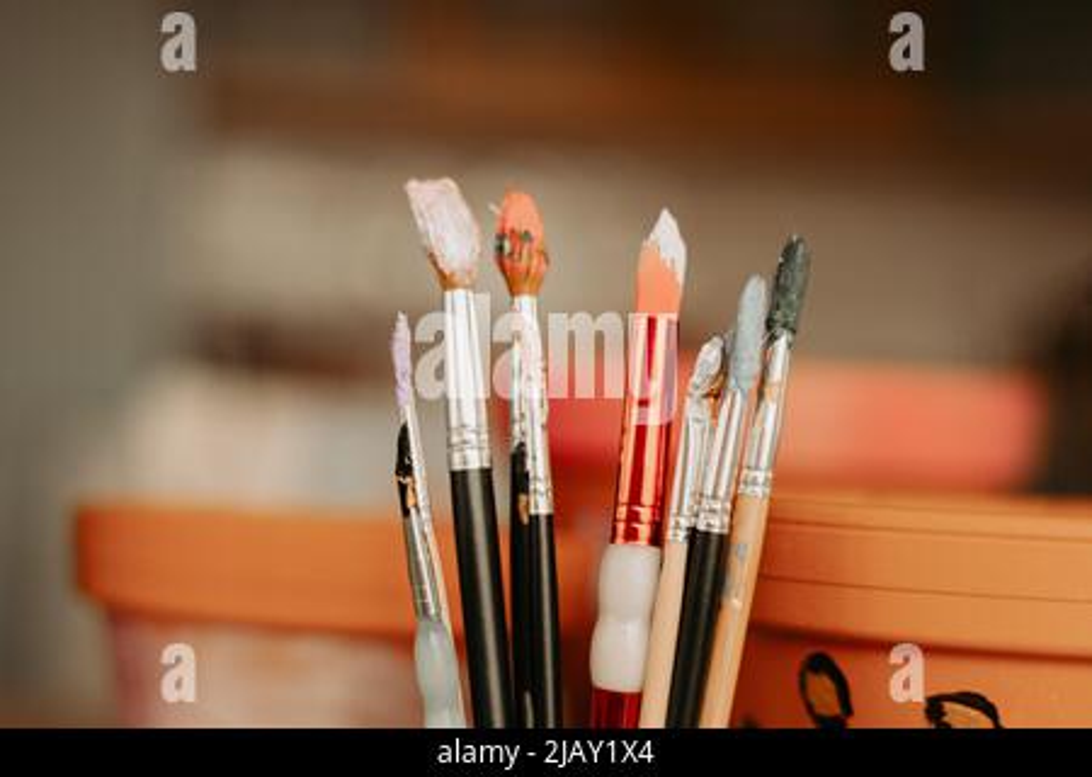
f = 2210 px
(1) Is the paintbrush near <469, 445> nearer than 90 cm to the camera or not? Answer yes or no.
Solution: Yes.
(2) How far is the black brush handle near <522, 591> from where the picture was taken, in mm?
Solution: 403 mm.
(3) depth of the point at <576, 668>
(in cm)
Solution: 43.9 cm.
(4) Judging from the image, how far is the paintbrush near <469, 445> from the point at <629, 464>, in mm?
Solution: 30 mm.
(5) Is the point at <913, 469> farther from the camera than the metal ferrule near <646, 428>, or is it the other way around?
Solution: The point at <913, 469>.
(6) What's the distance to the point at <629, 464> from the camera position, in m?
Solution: 0.403 m.
